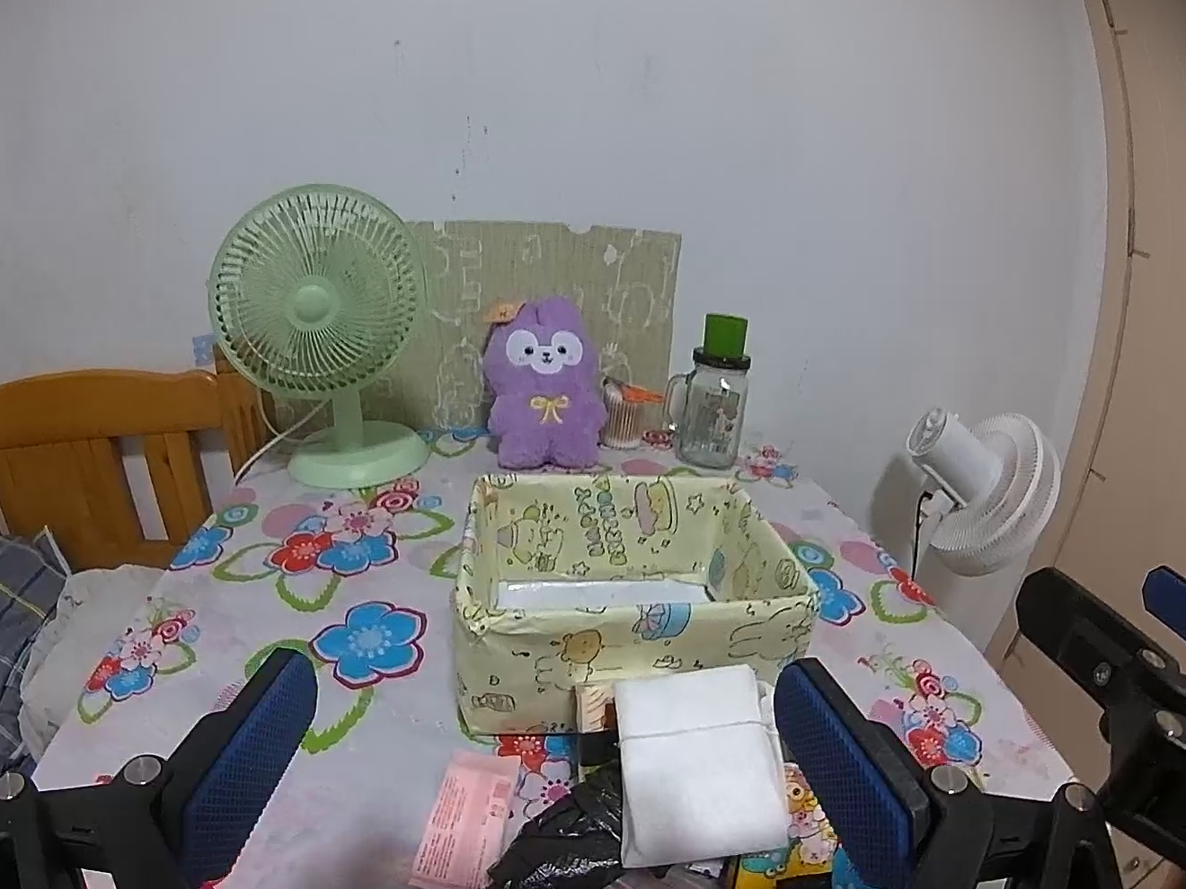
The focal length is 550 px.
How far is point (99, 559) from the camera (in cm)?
75.6
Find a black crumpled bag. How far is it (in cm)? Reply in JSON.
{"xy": [560, 850], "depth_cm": 19.3}
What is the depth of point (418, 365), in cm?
72.2
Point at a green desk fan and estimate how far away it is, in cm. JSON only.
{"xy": [322, 335], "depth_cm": 47.2}
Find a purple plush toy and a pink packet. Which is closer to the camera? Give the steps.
Purple plush toy: pixel (543, 390), depth ~ 62.8 cm
Pink packet: pixel (464, 820), depth ~ 24.2 cm
Compare the depths: 24.2 < 62.8
Closer: pink packet
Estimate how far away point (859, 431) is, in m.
0.827
